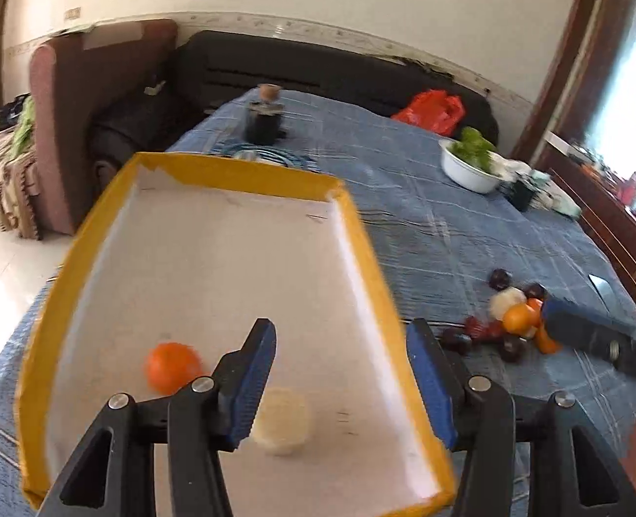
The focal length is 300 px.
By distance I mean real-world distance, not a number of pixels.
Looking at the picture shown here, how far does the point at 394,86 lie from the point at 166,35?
1325 mm

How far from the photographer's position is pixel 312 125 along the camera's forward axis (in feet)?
1.784

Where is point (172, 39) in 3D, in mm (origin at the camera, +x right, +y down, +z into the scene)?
(-880, -1239, 1251)

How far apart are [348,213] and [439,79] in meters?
1.583

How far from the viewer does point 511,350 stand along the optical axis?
22.8 centimetres

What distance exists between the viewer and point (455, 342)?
0.735ft

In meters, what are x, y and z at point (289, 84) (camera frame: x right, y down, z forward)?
(-0.158, -0.881, 1.345)

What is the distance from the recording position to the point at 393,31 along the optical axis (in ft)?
4.330

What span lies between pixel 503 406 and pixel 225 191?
31.5 centimetres

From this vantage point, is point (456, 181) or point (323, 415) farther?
point (456, 181)

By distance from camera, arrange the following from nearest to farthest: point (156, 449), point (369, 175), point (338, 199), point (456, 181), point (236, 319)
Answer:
point (156, 449)
point (236, 319)
point (338, 199)
point (369, 175)
point (456, 181)

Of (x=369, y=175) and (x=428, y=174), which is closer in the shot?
(x=369, y=175)

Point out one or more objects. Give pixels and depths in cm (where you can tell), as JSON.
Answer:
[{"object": "blue cable coil", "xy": [270, 157]}, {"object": "pale round fruit", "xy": [282, 422], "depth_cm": 13.9}, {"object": "dark corked jar", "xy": [265, 118], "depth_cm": 42.1}, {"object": "shallow tray", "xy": [358, 232], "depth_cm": 26.2}, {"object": "red bag", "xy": [434, 110], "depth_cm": 105.8}]

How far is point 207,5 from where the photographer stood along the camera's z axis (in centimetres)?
121.1

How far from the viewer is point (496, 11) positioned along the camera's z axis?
43.92 inches

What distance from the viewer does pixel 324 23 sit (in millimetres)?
1315

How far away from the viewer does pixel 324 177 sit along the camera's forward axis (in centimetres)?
32.2

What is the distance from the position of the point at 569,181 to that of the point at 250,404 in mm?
1593
